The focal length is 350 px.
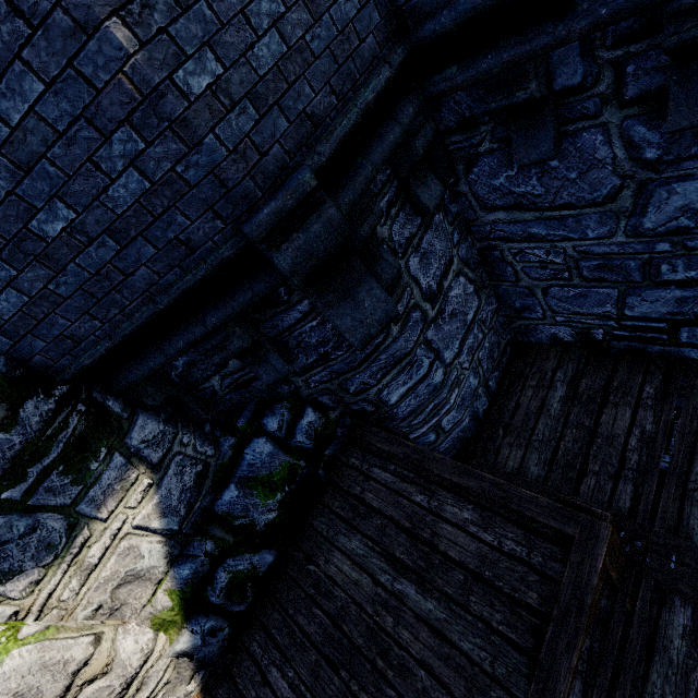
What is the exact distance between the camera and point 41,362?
2.41 metres

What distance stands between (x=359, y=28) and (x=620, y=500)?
197 inches

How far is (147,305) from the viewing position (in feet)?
7.25

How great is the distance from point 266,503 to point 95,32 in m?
3.35

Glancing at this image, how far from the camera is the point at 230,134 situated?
5.69ft

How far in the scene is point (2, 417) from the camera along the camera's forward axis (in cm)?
228

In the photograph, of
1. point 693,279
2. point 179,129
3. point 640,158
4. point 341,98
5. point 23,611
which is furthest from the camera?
point 693,279

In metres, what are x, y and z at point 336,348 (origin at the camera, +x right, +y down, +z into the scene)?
(-0.12, -0.01, 3.37)

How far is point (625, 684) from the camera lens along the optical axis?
312 centimetres

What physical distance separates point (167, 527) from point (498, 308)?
487 cm

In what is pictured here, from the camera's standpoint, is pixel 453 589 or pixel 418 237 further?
pixel 418 237

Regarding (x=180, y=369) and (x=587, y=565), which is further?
(x=180, y=369)

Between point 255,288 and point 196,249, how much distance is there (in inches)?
18.2

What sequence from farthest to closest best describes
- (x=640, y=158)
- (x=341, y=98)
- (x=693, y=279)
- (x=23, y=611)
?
1. (x=693, y=279)
2. (x=640, y=158)
3. (x=23, y=611)
4. (x=341, y=98)

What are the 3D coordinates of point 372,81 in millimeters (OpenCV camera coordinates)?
(150, -1714, 2234)

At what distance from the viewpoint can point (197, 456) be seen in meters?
3.31

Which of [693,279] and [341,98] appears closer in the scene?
[341,98]

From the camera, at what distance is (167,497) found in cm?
304

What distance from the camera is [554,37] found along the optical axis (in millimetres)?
2082

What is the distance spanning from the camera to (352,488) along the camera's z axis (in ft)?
11.5

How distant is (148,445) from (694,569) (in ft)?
16.8

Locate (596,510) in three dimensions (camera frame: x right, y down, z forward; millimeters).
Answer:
(1678, 1100, 2371)

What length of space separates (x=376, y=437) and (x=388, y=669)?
69.9 inches
